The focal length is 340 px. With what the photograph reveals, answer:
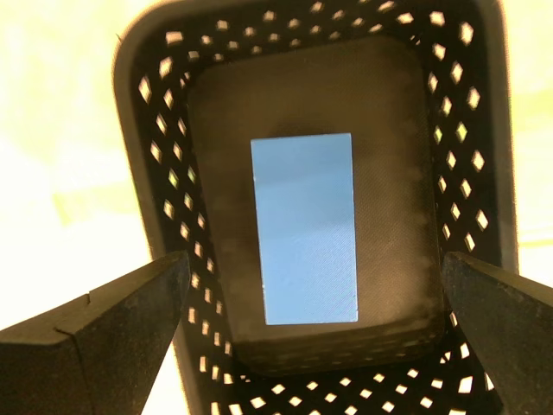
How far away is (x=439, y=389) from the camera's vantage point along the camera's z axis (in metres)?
0.17

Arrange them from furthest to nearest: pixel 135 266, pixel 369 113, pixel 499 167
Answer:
pixel 135 266, pixel 369 113, pixel 499 167

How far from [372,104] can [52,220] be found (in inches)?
7.39

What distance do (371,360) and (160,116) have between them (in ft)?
0.56

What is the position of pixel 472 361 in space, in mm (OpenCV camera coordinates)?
(92, 73, 162)

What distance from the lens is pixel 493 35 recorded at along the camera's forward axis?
4.50 inches

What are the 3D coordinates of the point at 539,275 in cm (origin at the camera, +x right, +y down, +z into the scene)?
(14.2, 3.5, 18.4)

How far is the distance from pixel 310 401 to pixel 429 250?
0.338 feet

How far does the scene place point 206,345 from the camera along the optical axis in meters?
0.16

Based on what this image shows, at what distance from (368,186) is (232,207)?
0.07 m

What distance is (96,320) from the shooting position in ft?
0.21

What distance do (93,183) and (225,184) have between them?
73 millimetres

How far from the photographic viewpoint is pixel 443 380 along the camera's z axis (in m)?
0.17

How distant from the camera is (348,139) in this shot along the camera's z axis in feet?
0.44

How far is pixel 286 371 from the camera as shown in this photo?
7.85 inches

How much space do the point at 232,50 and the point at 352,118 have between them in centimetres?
6.8

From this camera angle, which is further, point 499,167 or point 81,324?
point 499,167

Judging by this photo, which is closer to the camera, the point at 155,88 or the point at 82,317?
the point at 82,317

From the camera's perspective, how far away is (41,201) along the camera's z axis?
19.0 centimetres

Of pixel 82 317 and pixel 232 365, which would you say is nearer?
pixel 82 317

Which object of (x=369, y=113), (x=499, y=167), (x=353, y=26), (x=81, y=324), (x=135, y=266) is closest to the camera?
(x=81, y=324)

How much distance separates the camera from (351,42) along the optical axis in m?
0.17

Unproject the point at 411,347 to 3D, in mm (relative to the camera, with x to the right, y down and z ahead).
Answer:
(74, 79, 193)
